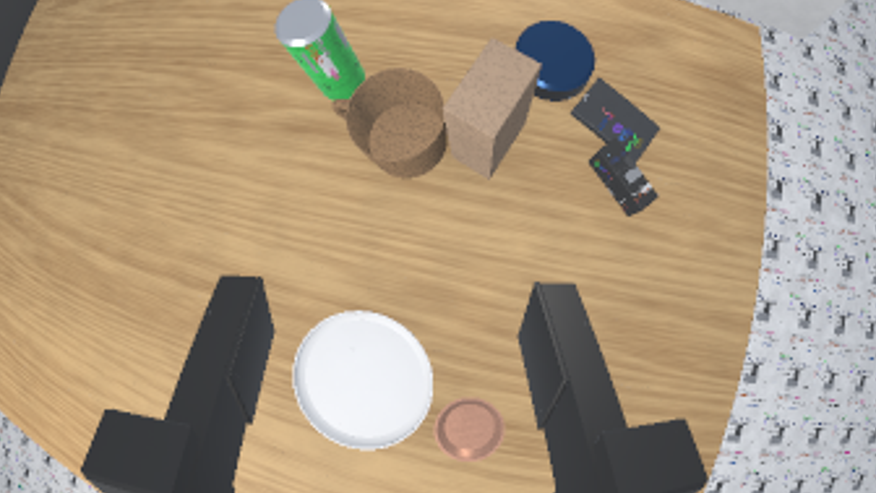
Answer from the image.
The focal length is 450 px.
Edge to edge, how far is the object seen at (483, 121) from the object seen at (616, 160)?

7.6 cm

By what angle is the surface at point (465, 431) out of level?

1 deg

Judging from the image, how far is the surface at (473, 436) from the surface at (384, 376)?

10.9 cm

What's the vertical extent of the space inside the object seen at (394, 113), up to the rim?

7.4 cm

